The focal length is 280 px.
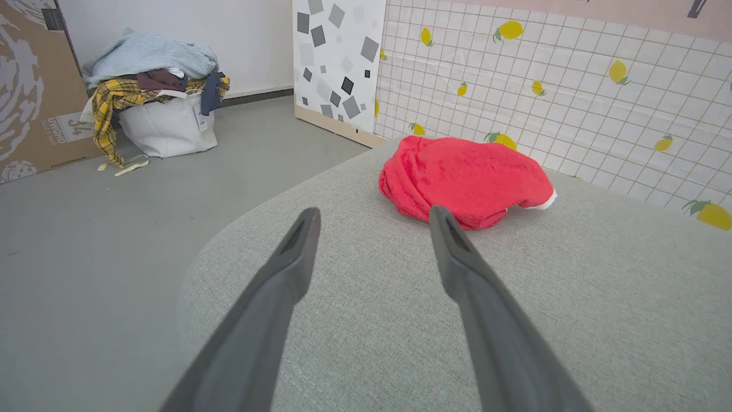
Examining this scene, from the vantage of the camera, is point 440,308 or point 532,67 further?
point 532,67

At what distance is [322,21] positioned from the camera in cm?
121.0

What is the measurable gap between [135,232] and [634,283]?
1.075 metres

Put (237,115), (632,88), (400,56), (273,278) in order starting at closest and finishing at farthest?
(273,278) → (632,88) → (400,56) → (237,115)

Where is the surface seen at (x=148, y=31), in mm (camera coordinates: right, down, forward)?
(-982, -745, 1232)

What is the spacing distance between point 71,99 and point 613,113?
178.0 cm

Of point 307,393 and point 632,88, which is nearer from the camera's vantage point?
point 307,393

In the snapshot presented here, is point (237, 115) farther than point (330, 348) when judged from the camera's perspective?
Yes

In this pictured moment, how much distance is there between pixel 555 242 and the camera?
0.972ft

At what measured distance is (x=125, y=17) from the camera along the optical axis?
115.5 cm

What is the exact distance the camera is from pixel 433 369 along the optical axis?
19.7 cm

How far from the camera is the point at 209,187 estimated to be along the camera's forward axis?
1010mm

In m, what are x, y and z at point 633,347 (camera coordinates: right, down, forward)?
(0.209, 0.119, 0.205)

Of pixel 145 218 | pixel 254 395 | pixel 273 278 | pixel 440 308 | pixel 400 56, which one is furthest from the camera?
pixel 400 56

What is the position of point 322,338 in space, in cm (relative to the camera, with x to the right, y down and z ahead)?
(-3.2, 11.0, 21.1)

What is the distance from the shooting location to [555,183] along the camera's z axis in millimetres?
425

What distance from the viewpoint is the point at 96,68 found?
39.50 inches

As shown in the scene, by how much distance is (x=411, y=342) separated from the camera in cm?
21.0

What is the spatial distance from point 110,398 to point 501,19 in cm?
128.9

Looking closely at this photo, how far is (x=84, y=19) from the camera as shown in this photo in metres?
1.058

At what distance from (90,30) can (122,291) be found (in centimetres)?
115.4

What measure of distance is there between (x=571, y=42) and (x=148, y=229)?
1.325 meters

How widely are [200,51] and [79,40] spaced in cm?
52.4
